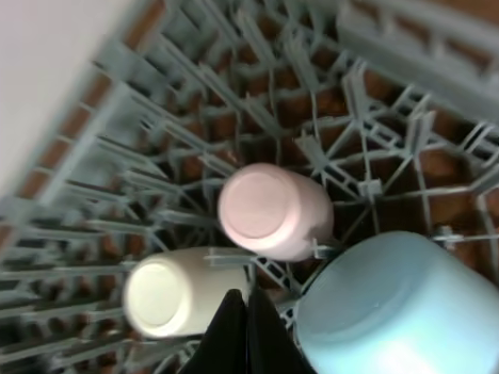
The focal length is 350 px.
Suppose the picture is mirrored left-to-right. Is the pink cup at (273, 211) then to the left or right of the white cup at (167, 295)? Left.
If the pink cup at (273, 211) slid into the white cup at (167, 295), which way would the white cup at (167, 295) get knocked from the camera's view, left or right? Left.
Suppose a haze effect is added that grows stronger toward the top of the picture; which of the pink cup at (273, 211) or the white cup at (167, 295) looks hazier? The pink cup.
